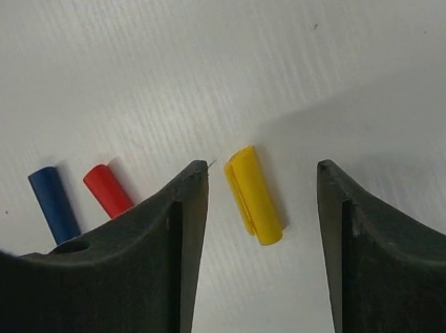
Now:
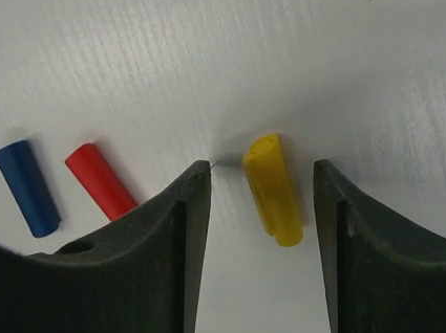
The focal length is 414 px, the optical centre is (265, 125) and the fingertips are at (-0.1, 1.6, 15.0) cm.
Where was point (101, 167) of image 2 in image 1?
[112, 183]
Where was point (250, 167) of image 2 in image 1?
[230, 173]
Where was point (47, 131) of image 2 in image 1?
[71, 157]
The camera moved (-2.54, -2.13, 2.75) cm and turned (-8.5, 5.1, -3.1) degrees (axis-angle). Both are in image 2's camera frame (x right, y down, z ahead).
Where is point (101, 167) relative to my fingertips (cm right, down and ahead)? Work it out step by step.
In image 1: (112, 183)
Lens distortion: small
Without the rotation = (112, 183) rotated by (8.5, -5.1, 3.1) degrees = (69, 113)
Parallax in y = 113 - 167 = -54 px
Pixels from centre = 113 - 125 = -12 px
Depth = (focal length · move down - pixels from centre · move ahead) / parallax = (414 · (-2.13) - (-12) · 2.75) / (-54) = (-881.82 - (-33)) / (-54) = -848.82 / (-54) = 15.7 cm
Right of the camera = (x - centre x) · depth / focal length = (101 - 265) · 15.7 / 414 = -6.2 cm
Down from the camera = (y - centre y) · depth / focal length = (167 - 125) · 15.7 / 414 = 1.6 cm
Offset = (right, down, depth) - fingertips = (-6.2, 1.6, 15.7) - (-0.1, 1.6, 15.0) = (-6.1, 0.0, 0.7) cm
If I closed now, would that point be between the fingertips? no
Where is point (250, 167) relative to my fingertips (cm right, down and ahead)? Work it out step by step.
In image 1: (230, 173)
Lens distortion: small
Without the rotation = (230, 173) rotated by (8.5, -5.1, 3.1) degrees = (192, 109)
Parallax in x = 192 - 250 = -58 px
Pixels from centre = 192 - 265 = -73 px
Depth = (focal length · move right - pixels from centre · move ahead) / parallax = (414 · (-2.54) - (-73) · 2.75) / (-58) = (-1051.56 - (-200.75)) / (-58) = -850.81 / (-58) = 14.7 cm
Right of the camera = (x - centre x) · depth / focal length = (250 - 265) · 14.7 / 414 = -0.5 cm
Down from the camera = (y - centre y) · depth / focal length = (167 - 125) · 14.7 / 414 = 1.5 cm
Offset = (right, down, depth) - fingertips = (-0.5, 1.5, 14.7) - (-0.1, 1.6, 15.0) = (-0.4, -0.1, -0.3) cm
If I closed now, would that point be between the fingertips? yes
